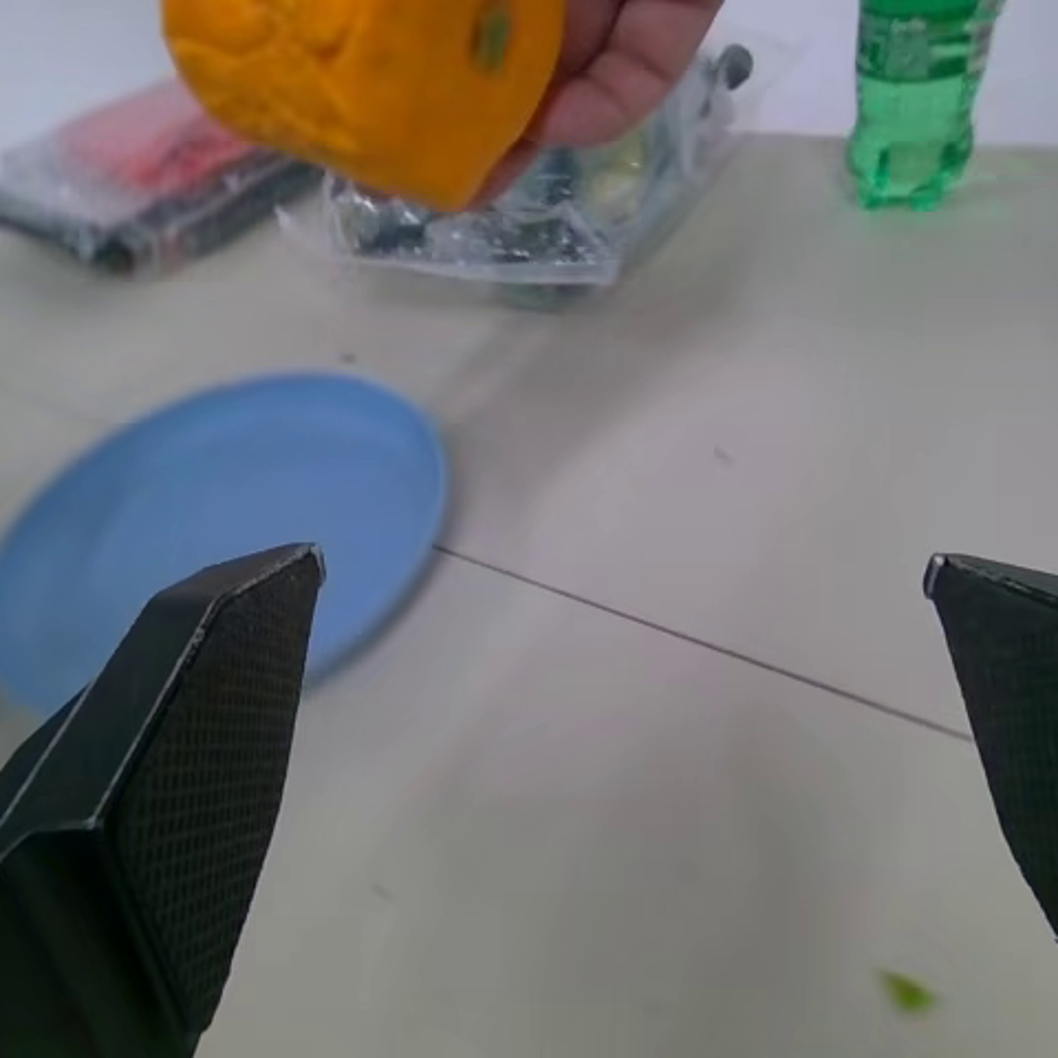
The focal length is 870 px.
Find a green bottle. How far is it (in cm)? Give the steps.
Location: (922, 56)
Edge pixels: (857, 95), (973, 107)
Span in pixels = sqrt((973 - 857)^2 + (107 - 95)^2) = 117 px
Actual span: about 5.8 cm
Distance = focal length * actual span / span in pixels = 870 * 5.8 / 117 = 43.1 cm
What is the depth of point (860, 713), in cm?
27.3
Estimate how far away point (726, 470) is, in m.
0.36
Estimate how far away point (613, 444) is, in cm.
38.0
